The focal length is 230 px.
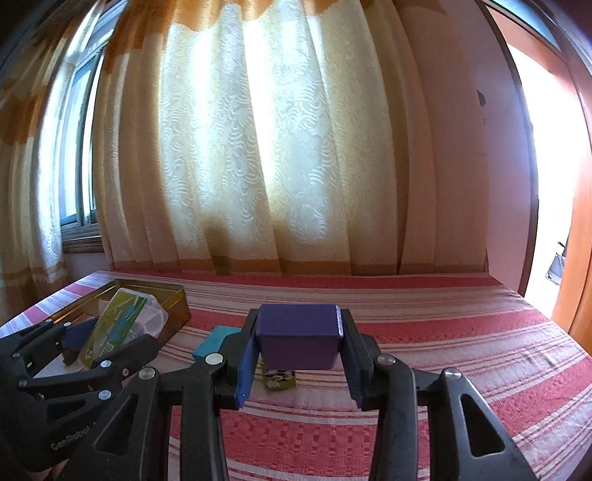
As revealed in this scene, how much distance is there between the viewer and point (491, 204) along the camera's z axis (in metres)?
0.40

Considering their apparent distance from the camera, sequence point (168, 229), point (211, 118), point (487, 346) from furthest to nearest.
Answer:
point (168, 229)
point (211, 118)
point (487, 346)

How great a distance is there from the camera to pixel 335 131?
0.44m

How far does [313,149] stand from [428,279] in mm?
362

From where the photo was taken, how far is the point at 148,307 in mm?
132

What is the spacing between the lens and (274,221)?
19.62 inches

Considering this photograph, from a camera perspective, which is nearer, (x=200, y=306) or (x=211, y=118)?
(x=200, y=306)

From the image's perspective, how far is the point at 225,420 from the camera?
0.15 m

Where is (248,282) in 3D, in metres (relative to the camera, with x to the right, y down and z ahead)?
(-0.099, 0.089, 0.473)

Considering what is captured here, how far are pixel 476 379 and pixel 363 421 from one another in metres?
0.14

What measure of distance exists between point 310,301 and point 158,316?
28.1 centimetres

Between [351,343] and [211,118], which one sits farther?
[211,118]

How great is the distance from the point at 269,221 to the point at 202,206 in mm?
179

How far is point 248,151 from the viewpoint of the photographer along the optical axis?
43.1 centimetres

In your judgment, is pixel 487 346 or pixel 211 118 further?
pixel 211 118

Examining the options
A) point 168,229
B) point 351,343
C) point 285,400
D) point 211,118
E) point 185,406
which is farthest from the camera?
point 168,229

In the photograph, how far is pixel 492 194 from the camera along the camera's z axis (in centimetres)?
38.5

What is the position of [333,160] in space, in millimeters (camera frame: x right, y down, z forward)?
(71, -154, 423)

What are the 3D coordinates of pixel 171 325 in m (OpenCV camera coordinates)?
(-0.180, 0.119, 0.281)

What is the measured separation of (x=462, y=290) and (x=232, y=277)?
498 millimetres

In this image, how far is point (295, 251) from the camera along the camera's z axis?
496 mm

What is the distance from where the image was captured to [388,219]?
17.52 inches

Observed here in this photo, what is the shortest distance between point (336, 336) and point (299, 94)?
1.467 feet
